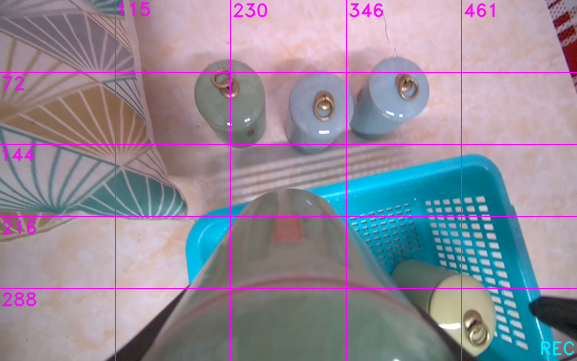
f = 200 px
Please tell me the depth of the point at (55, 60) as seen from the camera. 174 millimetres.
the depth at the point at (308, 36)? 352 millimetres.
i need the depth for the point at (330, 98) 234 millimetres.
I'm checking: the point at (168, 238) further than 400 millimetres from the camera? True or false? False.
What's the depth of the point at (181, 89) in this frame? 316 millimetres.
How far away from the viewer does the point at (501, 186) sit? 233 millimetres.
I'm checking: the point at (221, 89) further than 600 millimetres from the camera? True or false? False.
